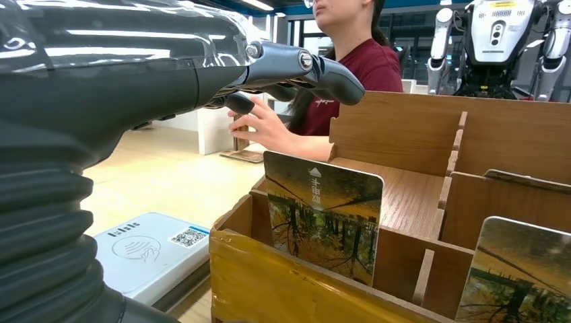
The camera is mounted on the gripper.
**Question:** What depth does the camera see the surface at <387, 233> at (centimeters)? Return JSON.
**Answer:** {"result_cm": 13.4}

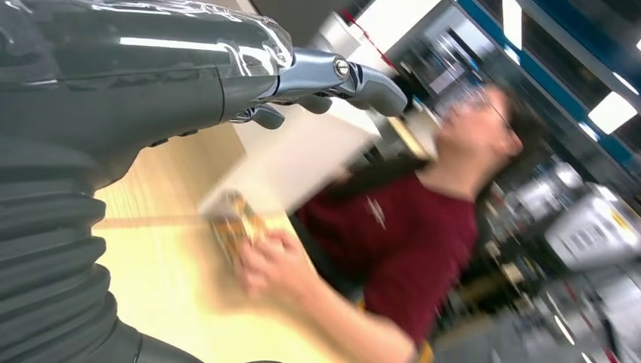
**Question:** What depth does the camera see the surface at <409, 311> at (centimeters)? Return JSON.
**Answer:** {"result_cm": 60.2}

